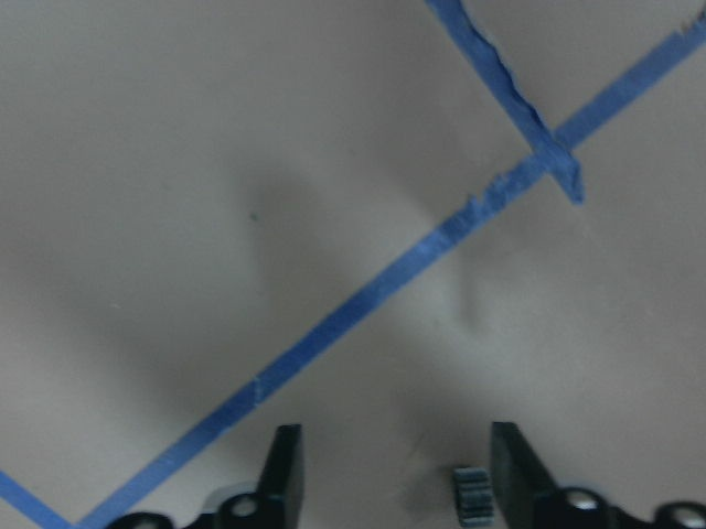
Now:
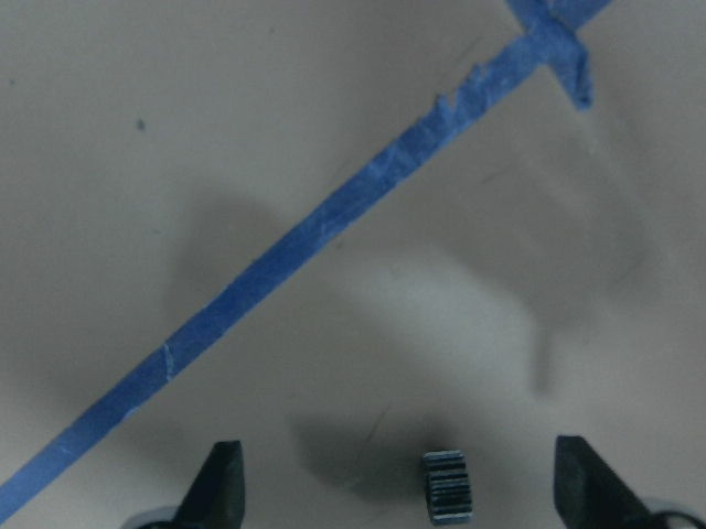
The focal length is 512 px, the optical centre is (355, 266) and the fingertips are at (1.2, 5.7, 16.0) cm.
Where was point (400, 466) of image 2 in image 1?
[435, 479]
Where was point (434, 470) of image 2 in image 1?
[463, 482]
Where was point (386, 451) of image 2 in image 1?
[424, 466]
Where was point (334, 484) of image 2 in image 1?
[381, 495]
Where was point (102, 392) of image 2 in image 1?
[202, 415]
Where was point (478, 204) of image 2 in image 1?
[499, 273]
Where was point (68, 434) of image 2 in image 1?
[173, 449]
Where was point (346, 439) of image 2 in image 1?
[392, 455]
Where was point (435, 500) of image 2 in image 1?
[464, 507]
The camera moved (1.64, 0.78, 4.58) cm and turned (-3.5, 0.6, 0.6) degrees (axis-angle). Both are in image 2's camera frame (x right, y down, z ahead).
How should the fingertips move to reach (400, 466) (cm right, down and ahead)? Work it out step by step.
Same point in image 1: (435, 479)
Lens distortion: small
With the camera's turn undone = (435, 479) rotated by (3.5, -0.6, -0.6) degrees = (430, 442)
Shift in x = 430 − 400 = 30 px
Pixels from centre = 430 − 355 = 75 px
Depth = (focal length × move right − pixels from centre × move ahead) / shift = (512 × 1.64 − 75 × 4.58) / 30 = (839.68 − 343.5) / 30 = 496.18 / 30 = 16.5 cm
Right of the camera = (x − centre x) × depth / focal length = (400 − 355) × 16.5 / 512 = 1.5 cm
Down from the camera = (y − centre y) × depth / focal length = (466 − 266) × 16.5 / 512 = 6.4 cm
From the fingertips = (right, down, depth) − fingertips = (1.5, 6.4, 16.5) − (1.2, 5.7, 16.0) = (0.3, 0.7, 0.5) cm
Between the fingers? yes
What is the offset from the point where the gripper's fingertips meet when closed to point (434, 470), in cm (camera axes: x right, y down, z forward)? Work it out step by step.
Same point in image 1: (463, 482)
Lens distortion: small
With the camera's turn undone = (463, 482) rotated by (3.5, -0.6, -0.6) degrees = (457, 445)
Shift in y = 445 − 470 = -25 px
Pixels from centre = 445 − 266 = 179 px
Depth = (focal length × move down − pixels from centre × move ahead) / shift = (512 × 0.78 − 179 × 4.58) / (-25) = (399.36 − 819.82) / (-25) = -420.46 / (-25) = 16.8 cm
Right of the camera = (x − centre x) × depth / focal length = (434 − 355) × 16.8 / 512 = 2.6 cm
Down from the camera = (y − centre y) × depth / focal length = (470 − 266) × 16.8 / 512 = 6.7 cm
From the fingertips = (right, down, depth) − fingertips = (2.6, 6.7, 16.8) − (1.2, 5.7, 16.0) = (1.4, 1.0, 0.8) cm
Between the fingers? maybe
